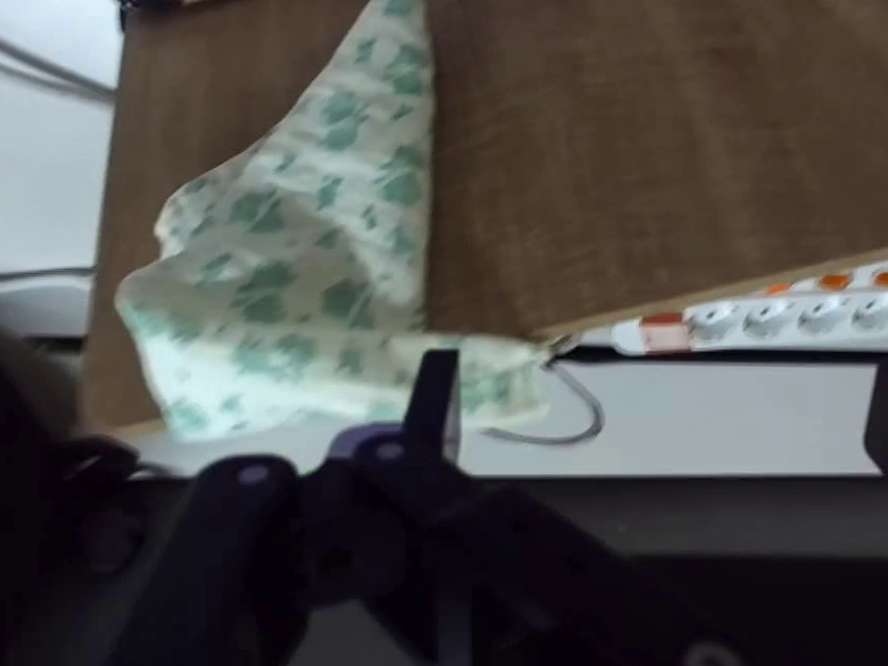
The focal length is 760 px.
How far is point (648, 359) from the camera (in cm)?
64.4
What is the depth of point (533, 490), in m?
0.75
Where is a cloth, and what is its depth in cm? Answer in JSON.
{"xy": [274, 307], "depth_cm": 27.5}
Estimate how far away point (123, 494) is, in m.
0.68
